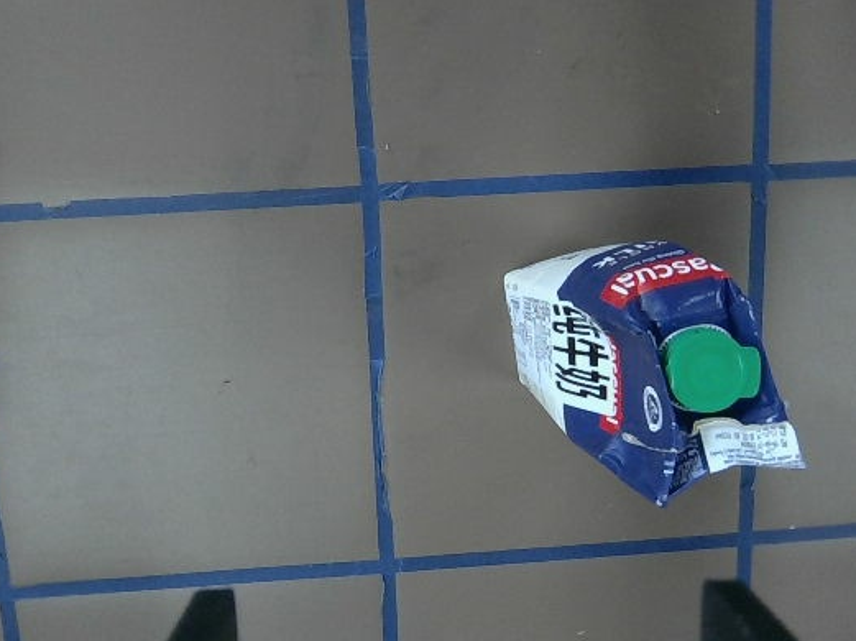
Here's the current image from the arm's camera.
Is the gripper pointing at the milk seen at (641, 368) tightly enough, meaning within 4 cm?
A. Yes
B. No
B. No
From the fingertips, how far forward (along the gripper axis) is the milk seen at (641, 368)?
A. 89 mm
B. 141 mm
B. 141 mm
